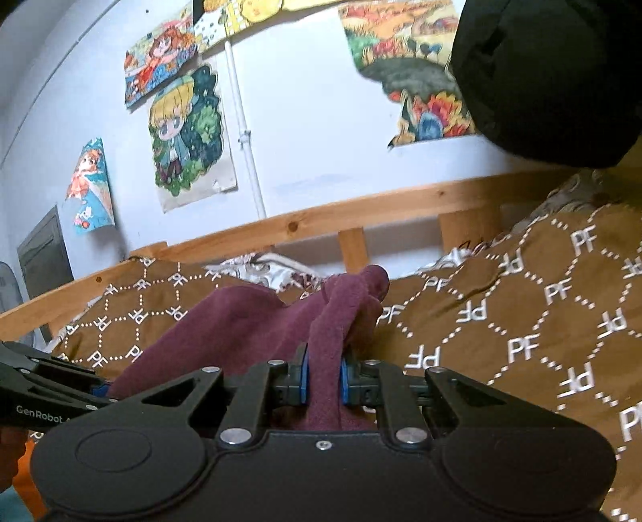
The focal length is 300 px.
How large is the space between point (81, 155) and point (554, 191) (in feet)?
4.164

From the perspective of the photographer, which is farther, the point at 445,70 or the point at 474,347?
the point at 445,70

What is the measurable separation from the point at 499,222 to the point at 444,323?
11.62 inches

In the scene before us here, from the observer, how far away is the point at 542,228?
28.4 centimetres

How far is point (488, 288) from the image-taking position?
0.308m

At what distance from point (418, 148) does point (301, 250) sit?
1.046 feet

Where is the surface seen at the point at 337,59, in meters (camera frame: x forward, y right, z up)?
(0.519, 0.025, 0.466)

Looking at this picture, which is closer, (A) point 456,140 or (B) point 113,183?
(A) point 456,140

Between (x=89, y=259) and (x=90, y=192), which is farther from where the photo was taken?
(x=89, y=259)

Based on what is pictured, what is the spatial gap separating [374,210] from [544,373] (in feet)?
1.325

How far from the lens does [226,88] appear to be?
59.6cm

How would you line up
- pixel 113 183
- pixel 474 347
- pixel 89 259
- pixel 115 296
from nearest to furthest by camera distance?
1. pixel 474 347
2. pixel 115 296
3. pixel 113 183
4. pixel 89 259

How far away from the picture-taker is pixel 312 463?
0.050 m

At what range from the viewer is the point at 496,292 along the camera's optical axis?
11.77 inches

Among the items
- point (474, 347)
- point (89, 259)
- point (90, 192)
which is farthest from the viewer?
point (89, 259)

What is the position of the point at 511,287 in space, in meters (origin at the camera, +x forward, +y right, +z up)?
(0.290, 0.208, -0.011)

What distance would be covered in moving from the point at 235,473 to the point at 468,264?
36.6cm

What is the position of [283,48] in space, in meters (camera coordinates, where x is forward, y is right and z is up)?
(0.536, -0.097, 0.523)

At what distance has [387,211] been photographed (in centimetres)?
52.8

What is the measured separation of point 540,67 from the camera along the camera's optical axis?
0.597 feet

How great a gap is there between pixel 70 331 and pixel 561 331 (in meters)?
0.685

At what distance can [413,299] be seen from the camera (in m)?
0.346

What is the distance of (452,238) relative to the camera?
1.676ft
